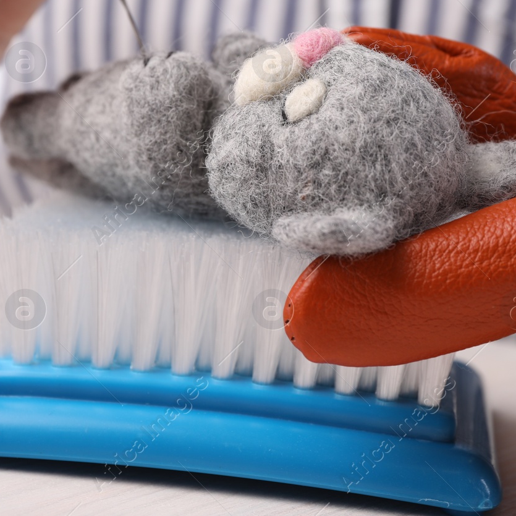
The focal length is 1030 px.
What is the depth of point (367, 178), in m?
0.145
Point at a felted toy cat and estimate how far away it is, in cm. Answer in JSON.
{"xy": [269, 143], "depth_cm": 15.0}
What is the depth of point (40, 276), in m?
0.198
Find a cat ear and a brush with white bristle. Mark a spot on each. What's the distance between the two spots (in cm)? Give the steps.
Cat ear: pixel (337, 232), depth ≈ 13.9 cm
Brush with white bristle: pixel (164, 298), depth ≈ 19.4 cm
Difference across the image ≈ 2.7 cm
Depth difference = 19.4 - 13.9 = 5.5 cm
Distance = √(difference across the image² + depth difference²) = √(2.7² + 5.5²) = 6.1 cm
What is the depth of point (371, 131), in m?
0.145
